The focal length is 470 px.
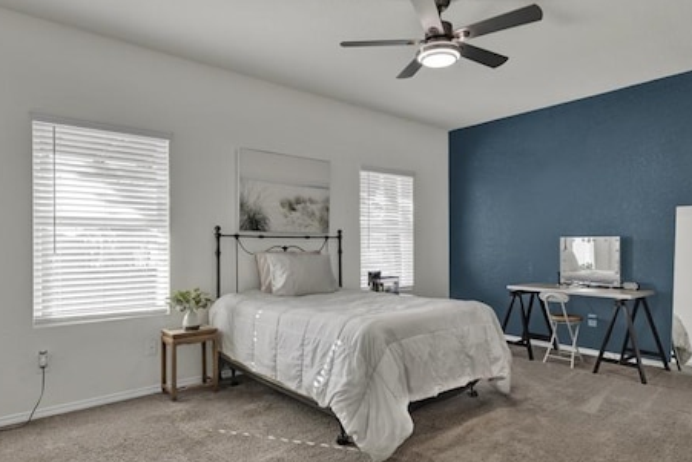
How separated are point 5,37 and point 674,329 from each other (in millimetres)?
6044

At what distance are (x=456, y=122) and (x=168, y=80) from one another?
12.0 ft

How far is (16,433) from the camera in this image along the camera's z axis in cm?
316

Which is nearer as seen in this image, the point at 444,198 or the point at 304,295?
the point at 304,295

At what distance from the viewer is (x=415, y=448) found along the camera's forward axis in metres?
2.79

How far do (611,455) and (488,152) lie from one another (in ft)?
14.0

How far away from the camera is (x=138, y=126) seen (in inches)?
157

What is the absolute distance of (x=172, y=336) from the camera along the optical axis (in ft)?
12.3

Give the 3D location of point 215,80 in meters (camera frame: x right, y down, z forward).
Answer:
(-1.20, -1.39, 4.42)

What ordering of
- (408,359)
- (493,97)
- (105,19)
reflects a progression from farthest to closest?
1. (493,97)
2. (105,19)
3. (408,359)

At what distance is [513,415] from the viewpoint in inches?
129

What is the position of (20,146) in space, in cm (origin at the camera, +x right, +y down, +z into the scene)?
(-229, -60, 345)

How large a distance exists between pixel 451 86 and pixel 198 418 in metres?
3.82

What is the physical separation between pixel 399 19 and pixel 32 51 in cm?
264

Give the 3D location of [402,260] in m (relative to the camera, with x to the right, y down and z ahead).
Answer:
(0.74, 0.38, 6.02)

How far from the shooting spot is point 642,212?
4690mm

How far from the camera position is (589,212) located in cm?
512

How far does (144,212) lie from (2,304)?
3.76 ft

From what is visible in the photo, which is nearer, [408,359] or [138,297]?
[408,359]

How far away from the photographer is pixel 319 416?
3.37 m

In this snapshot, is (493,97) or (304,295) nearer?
(304,295)

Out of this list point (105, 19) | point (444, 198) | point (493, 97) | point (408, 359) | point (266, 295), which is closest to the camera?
point (408, 359)

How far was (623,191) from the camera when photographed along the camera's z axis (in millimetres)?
4843
